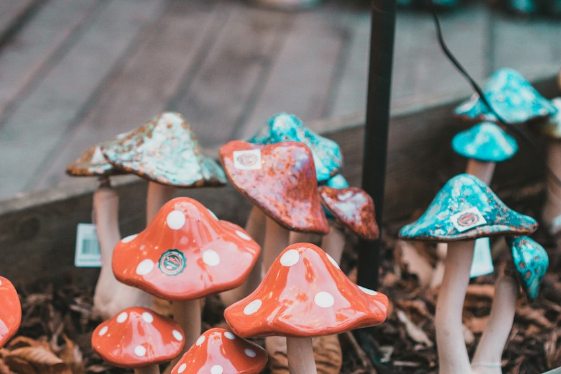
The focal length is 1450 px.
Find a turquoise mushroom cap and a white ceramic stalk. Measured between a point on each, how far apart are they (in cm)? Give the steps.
Turquoise mushroom cap: at (466, 215), depth ≈ 132.4 cm
White ceramic stalk: at (451, 330), depth ≈ 143.3 cm
Difference in the image plane ≈ 10.8 cm
Depth difference = 143.3 − 132.4 = 10.9 cm
Straight-line distance = √(difference in the image plane² + depth difference²) = √(10.8² + 10.9²) = 15.3 cm
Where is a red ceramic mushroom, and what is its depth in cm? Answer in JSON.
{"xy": [304, 318], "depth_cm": 118.2}
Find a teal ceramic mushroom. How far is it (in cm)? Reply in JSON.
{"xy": [461, 233], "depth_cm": 131.9}
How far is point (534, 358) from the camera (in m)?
1.563
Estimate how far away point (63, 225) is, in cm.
162.7
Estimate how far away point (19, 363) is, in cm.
150.6
